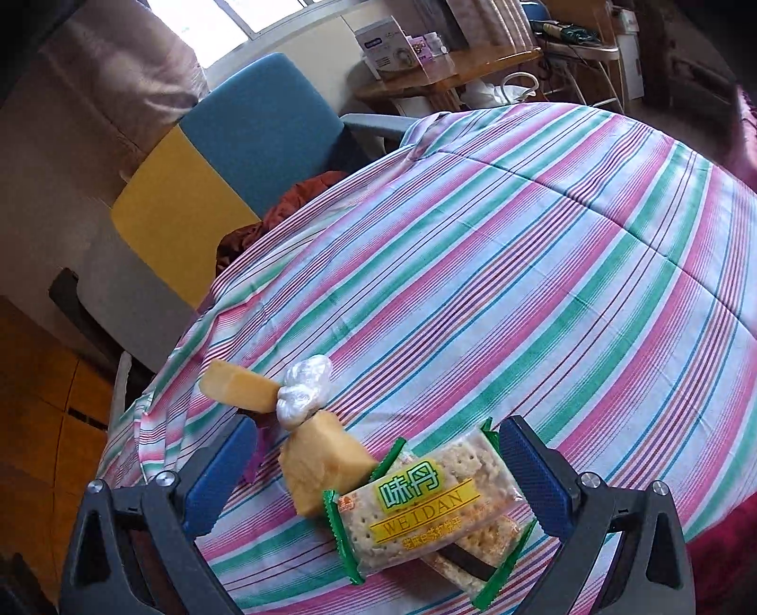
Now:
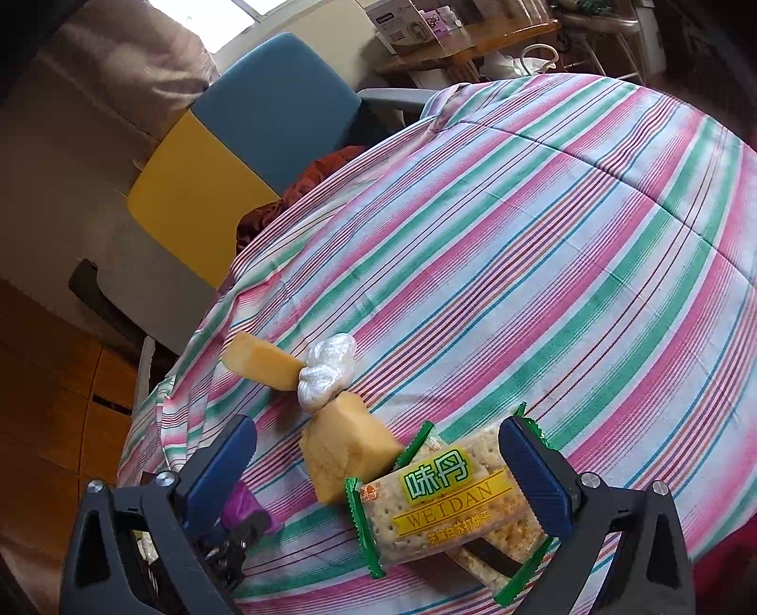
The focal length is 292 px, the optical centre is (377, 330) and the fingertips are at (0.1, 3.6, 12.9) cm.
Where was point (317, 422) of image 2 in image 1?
[295, 438]
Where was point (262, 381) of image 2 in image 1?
[239, 404]
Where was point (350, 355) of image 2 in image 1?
[326, 375]
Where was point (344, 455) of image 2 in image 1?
[321, 469]
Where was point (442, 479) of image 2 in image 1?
[414, 489]
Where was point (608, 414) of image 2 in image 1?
[572, 427]
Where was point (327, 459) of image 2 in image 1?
[305, 473]
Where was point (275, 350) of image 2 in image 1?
[252, 375]
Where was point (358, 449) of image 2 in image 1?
[334, 463]
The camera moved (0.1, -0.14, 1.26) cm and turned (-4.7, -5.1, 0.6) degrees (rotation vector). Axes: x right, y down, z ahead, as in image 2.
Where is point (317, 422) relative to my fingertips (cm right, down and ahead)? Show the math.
Match in image 1: (295, 438)
Lens distortion: too large to triangulate
Depth by eye ≈ 19.8 cm
Right of the camera ≈ -4.2 cm
Down from the camera ≈ 6.5 cm
From the fingertips = (right, down, depth) - fingertips = (-4.2, 6.5, 19.8) - (0.1, 3.6, 12.9) = (-4.3, 2.9, 6.9) cm
Is that point where the fingertips would close? no
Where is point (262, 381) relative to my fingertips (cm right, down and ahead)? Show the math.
Match in image 1: (239, 404)
Lens distortion: too large to triangulate
Depth by eye ≈ 22.9 cm
Right of the camera ≈ -9.6 cm
Down from the camera ≈ 4.2 cm
From the fingertips = (right, down, depth) - fingertips = (-9.6, 4.2, 22.9) - (0.1, 3.6, 12.9) = (-9.7, 0.6, 10.0) cm
Is that point where the fingertips would close? no
